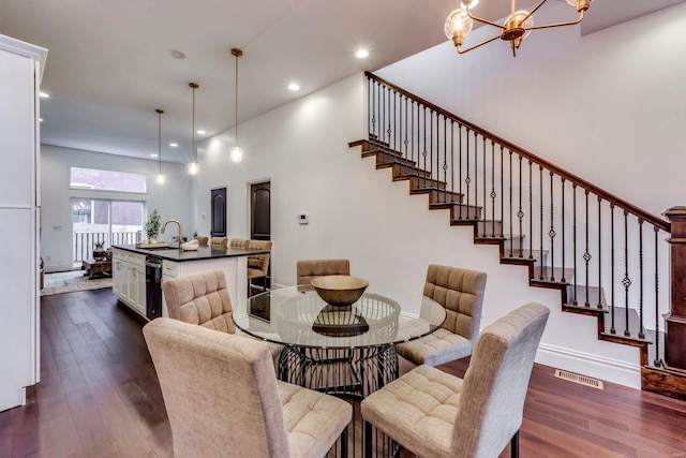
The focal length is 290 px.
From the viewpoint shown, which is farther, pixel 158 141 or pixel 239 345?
pixel 158 141

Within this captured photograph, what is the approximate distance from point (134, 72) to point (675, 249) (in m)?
6.12

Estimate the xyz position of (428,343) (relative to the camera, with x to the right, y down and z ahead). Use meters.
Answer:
(0.59, 0.80, 2.04)

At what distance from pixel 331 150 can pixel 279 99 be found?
147cm

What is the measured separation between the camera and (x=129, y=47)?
136 inches

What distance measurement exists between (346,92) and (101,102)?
4.29 metres

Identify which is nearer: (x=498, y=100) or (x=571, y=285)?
(x=571, y=285)

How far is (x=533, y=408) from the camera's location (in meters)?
2.10

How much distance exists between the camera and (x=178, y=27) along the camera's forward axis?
3104 mm

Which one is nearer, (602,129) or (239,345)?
(239,345)

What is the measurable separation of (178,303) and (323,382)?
4.22 ft

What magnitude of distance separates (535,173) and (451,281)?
7.01 ft

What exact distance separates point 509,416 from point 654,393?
2000 millimetres

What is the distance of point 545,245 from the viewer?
3447 millimetres

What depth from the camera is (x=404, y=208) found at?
3.69m

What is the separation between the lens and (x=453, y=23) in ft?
6.66

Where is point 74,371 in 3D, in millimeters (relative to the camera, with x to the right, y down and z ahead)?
(-2354, 1250, 2580)

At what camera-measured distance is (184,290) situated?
184 centimetres

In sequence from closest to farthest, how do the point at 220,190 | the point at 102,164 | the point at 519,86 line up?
the point at 519,86 < the point at 220,190 < the point at 102,164

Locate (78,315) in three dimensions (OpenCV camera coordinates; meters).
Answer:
(-3.66, 1.20, 4.08)

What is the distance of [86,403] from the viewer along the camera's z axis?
2.12m

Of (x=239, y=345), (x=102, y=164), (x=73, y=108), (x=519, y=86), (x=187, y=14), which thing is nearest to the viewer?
(x=239, y=345)

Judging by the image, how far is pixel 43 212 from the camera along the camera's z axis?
7484 millimetres
